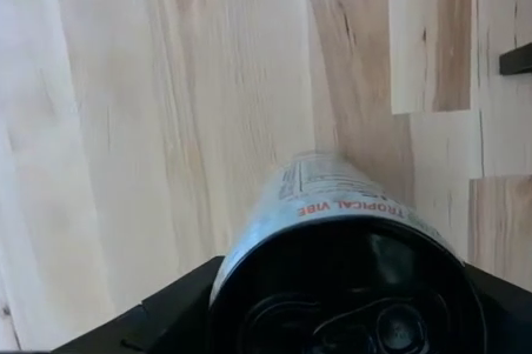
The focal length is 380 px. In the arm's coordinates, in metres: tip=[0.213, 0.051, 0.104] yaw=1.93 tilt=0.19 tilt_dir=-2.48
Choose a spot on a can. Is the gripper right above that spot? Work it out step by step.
Can: pixel (348, 332)
Where the gripper would land: (333, 274)
Gap right in the picture ≈ 0.002 m
Gap up in the picture ≈ -0.001 m
Picture right, in the arm's axes = (cos(yaw), sin(yaw)) = (cos(1.93), sin(1.93)) = (-0.352, 0.936)
Picture up, in the arm's axes = (-sin(yaw), cos(yaw)) = (-0.936, -0.352)
Move = gap right * picture right + gap up * picture up = 0.002 * (-0.352, 0.936) + (-0.001) * (-0.936, -0.352) = (0.000, 0.002) m
Goal = tip + move = (0.213, 0.051) + (0.000, 0.002) = (0.213, 0.053) m
Distance to move = sqrt(0.000^2 + 0.002^2) = 0.002 m
Lined up (within 0.02 m)? 0.002 < 0.02, so yes
